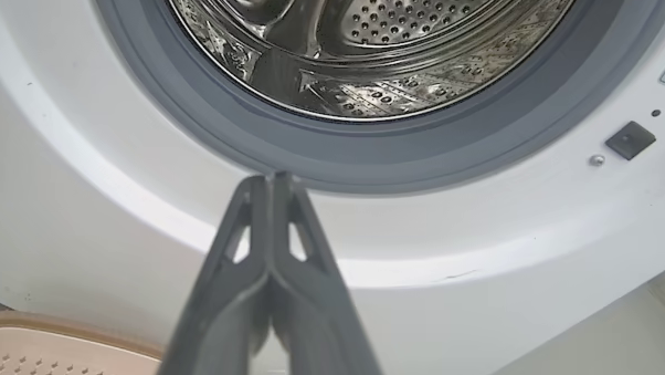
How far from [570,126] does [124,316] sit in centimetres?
40.6

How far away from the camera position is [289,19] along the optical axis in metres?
0.733

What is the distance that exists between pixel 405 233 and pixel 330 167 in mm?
85

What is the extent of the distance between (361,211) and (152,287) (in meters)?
0.195

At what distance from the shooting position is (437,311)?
458mm

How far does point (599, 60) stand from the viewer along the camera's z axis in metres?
0.335

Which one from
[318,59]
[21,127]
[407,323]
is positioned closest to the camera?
[21,127]

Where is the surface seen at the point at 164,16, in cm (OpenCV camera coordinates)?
(-12.0, -12.1, 36.9)

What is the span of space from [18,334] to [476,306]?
357 mm

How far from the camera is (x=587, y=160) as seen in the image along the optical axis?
383 millimetres

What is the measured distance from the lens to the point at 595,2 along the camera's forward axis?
34.0cm

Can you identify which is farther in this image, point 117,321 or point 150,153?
point 117,321

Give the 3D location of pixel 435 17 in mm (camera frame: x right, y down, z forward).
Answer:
(135, -227, 725)

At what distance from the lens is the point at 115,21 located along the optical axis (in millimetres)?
334

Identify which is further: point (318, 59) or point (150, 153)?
point (318, 59)

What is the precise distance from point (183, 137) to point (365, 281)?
0.184m

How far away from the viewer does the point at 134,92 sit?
14.49 inches

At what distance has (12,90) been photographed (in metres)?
0.349

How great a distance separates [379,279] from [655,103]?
0.227m

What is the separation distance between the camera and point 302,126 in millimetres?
431

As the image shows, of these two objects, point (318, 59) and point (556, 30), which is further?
point (318, 59)

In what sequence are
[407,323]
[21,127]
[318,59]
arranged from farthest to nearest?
[318,59] > [407,323] > [21,127]

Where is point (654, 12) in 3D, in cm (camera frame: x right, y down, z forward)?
(18.1, -9.9, 31.5)
